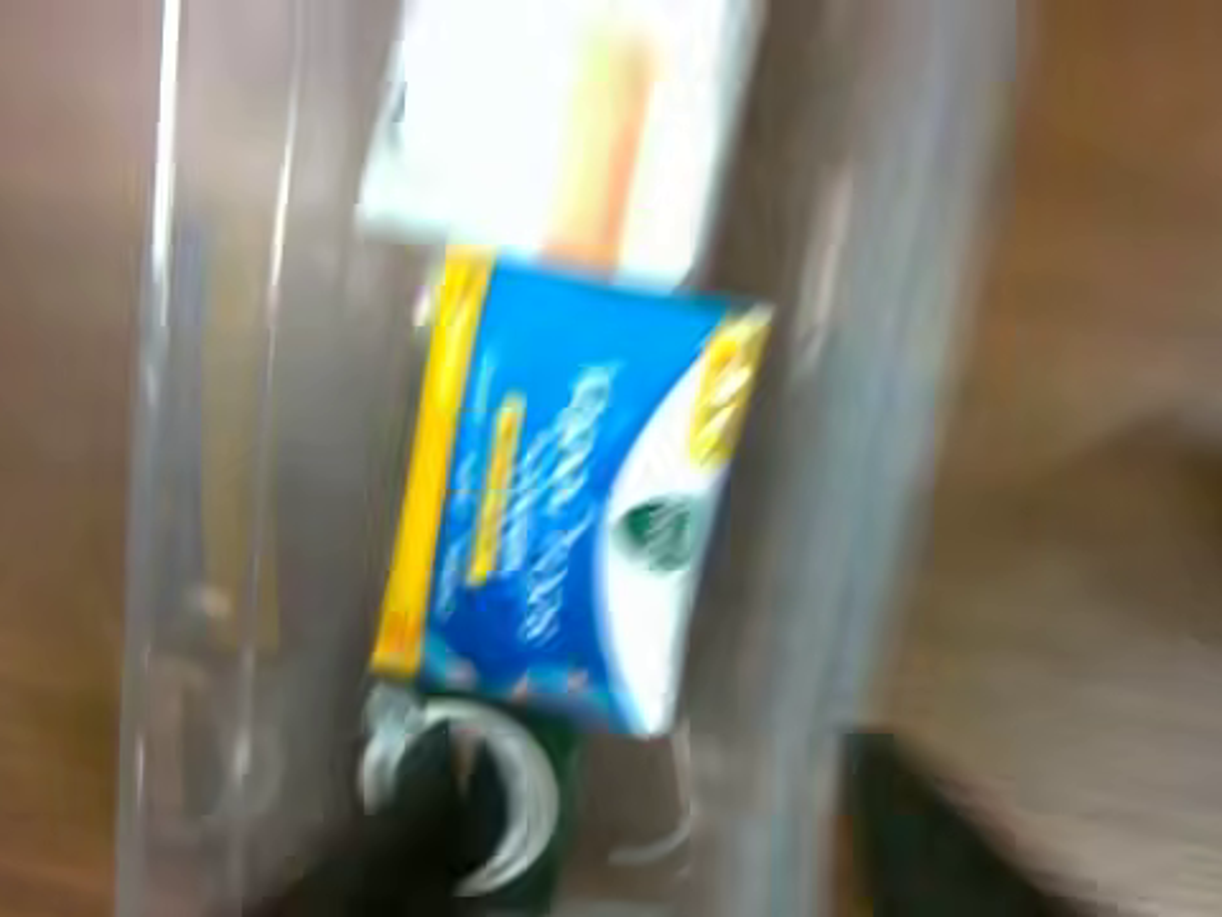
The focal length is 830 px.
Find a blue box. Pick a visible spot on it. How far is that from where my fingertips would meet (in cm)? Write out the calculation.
Where the fingertips would meet: pixel (680, 759), depth ≈ 9.5 cm
Blue box: pixel (566, 497), depth ≈ 20.7 cm
Ahead = object depth - fingertip depth = 20.7 - 9.5 = 11.2 cm
Right of the fingertips ≈ -2.9 cm
Down from the fingertips ≈ -2.4 cm
Straight-line distance = √(ahead² + right² + down²) = √(11.2² + (-2.9)² + (-2.4)²) = 11.8 cm
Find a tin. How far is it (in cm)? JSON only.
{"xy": [490, 775], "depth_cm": 21.9}
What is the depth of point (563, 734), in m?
0.219
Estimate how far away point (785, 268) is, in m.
0.230
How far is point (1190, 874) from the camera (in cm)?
25.2
